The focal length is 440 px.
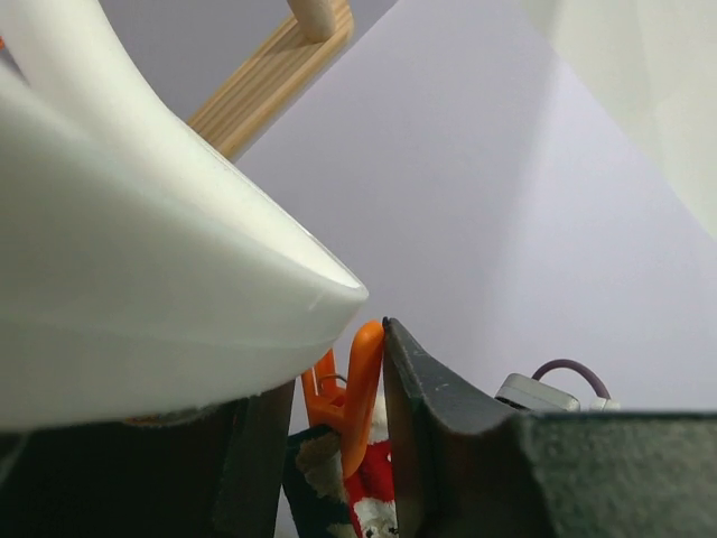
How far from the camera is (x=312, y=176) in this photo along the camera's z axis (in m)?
0.748

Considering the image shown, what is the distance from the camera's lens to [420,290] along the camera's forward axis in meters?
0.739

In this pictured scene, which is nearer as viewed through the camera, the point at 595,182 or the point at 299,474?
the point at 299,474

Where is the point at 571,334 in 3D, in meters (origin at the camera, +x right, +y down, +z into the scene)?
(0.354, 0.103, 0.718)

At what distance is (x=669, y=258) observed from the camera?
0.699m

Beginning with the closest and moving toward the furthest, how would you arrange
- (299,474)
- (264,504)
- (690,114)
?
(264,504) < (299,474) < (690,114)

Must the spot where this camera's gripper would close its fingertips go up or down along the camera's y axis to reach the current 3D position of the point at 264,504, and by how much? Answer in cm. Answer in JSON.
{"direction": "down", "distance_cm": 3.0}

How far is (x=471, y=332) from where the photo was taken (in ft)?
2.407

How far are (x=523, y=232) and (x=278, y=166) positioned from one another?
42.6 centimetres

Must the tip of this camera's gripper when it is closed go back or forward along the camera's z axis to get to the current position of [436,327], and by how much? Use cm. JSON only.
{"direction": "forward", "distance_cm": 58.9}

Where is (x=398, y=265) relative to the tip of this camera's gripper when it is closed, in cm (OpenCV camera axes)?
(7.5, -2.9, 59.1)

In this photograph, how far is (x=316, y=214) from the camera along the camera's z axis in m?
0.751

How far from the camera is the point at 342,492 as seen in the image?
138 millimetres

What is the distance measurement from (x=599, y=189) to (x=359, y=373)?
71.2 cm

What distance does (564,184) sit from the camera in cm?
70.9

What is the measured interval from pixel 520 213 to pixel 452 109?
8.07 inches

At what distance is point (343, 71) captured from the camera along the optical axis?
0.734m

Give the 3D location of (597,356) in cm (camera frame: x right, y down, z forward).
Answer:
(39.6, 14.0, 71.6)

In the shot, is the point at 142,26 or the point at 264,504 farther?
the point at 142,26

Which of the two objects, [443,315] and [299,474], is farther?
[443,315]

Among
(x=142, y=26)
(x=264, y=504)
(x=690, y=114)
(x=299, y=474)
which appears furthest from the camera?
(x=690, y=114)

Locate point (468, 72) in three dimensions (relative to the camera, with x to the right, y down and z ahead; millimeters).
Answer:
(184, -327, 715)

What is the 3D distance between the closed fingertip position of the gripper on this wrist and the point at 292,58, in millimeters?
281

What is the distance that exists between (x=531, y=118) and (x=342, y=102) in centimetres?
31.2

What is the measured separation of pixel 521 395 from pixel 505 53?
0.646 metres

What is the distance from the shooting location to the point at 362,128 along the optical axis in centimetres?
73.5

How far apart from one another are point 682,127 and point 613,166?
0.129 meters
